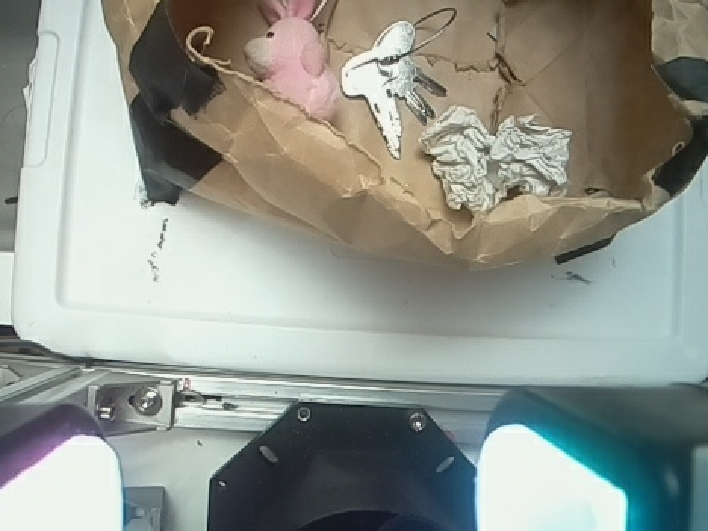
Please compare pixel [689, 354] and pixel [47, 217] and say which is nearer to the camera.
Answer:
pixel [47, 217]
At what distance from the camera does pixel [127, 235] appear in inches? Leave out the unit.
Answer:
10.6
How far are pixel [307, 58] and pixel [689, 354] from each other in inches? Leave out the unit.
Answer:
10.8
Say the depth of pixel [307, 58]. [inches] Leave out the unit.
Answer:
9.7
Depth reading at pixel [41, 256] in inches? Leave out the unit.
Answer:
10.3
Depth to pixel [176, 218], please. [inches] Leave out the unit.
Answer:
10.8
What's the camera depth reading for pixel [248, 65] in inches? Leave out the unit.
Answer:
10.9
